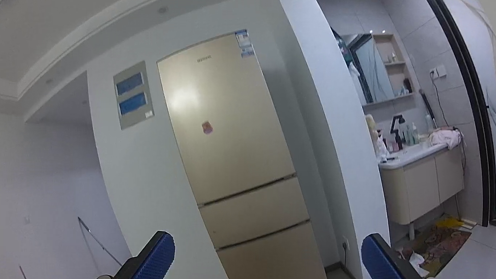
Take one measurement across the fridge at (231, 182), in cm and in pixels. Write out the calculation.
Physical span ≈ 50.6 cm
Edge pixels: (194, 195), (292, 162)
Span in pixels = √((292 − 194)² + (195 − 162)²) = 103 px
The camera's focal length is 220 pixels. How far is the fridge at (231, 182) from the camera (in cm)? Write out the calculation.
Depth = focal length × physical span / span in pixels = 220 × 50.6 / 103 = 108.1 cm
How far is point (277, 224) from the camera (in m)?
1.083
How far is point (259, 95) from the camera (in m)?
1.042
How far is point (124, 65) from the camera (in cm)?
144.6
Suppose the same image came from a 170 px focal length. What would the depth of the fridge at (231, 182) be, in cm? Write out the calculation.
Depth = focal length × physical span / span in pixels = 170 × 50.6 / 103 = 83.5 cm
